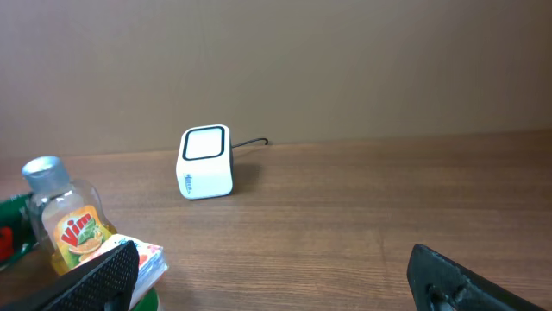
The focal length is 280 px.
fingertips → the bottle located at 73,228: 27.3 cm
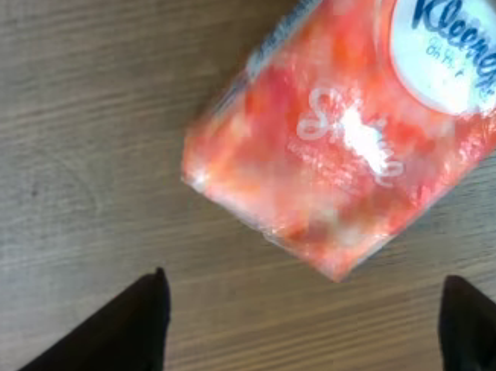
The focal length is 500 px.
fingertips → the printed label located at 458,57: 5.7 cm
